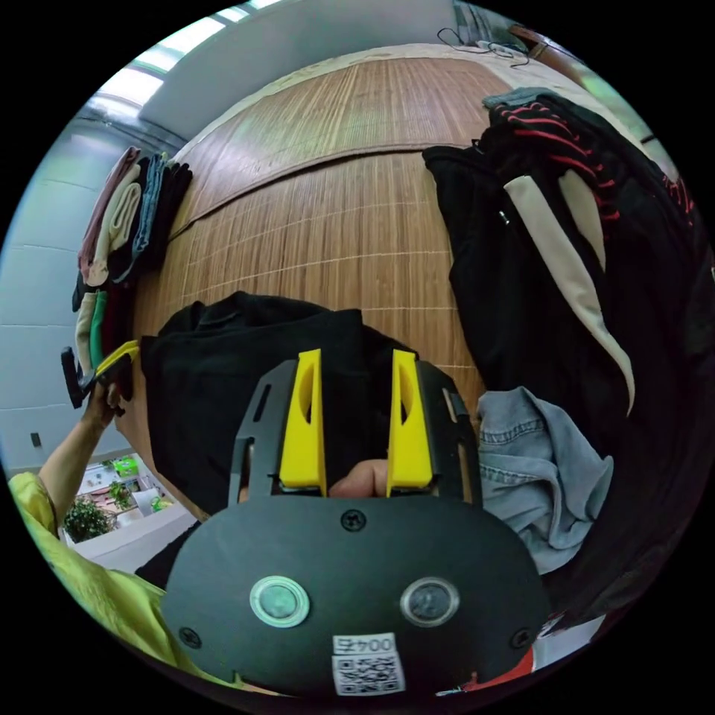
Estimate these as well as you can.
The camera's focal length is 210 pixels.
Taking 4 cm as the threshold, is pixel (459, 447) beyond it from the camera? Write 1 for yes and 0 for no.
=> 1
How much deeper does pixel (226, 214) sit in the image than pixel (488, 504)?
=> ~12 cm
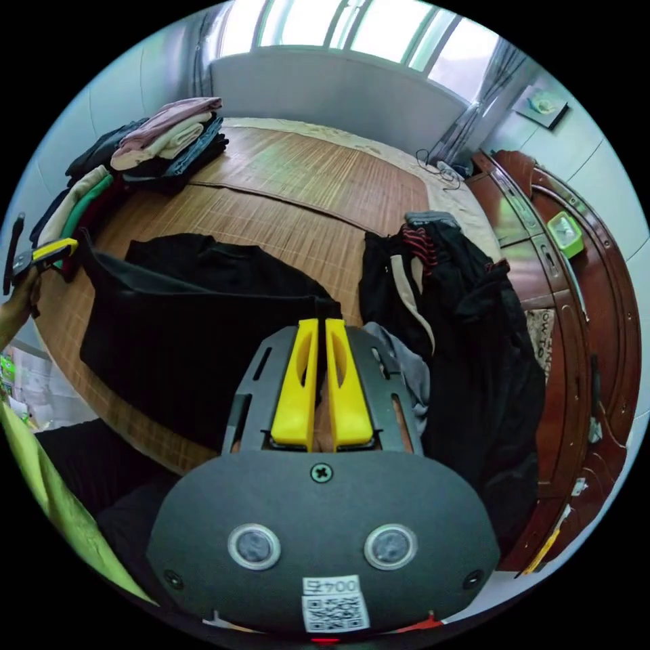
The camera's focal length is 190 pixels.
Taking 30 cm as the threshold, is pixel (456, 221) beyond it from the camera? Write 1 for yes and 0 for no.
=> 1
